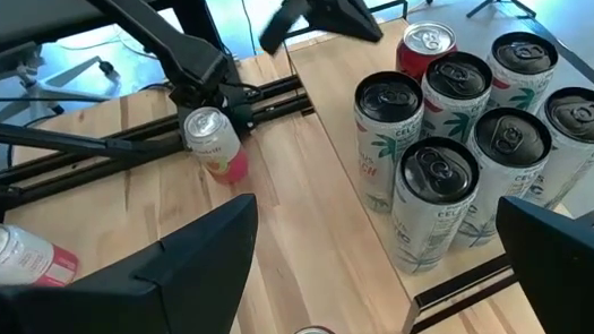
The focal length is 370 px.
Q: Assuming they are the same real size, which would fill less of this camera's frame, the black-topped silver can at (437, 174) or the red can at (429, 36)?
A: the red can
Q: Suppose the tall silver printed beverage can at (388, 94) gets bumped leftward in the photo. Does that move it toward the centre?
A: yes
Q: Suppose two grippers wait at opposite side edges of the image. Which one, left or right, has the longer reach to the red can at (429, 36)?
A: left
